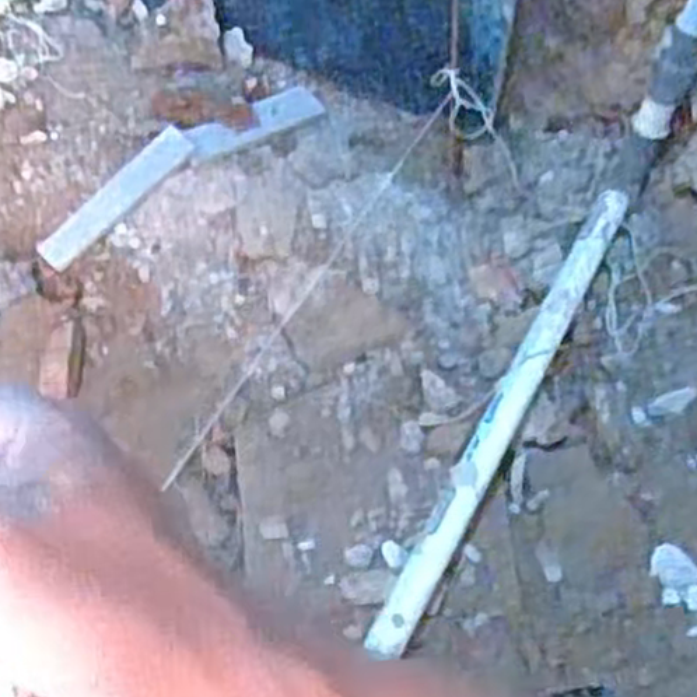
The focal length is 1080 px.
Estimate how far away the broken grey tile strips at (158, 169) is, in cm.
102.0
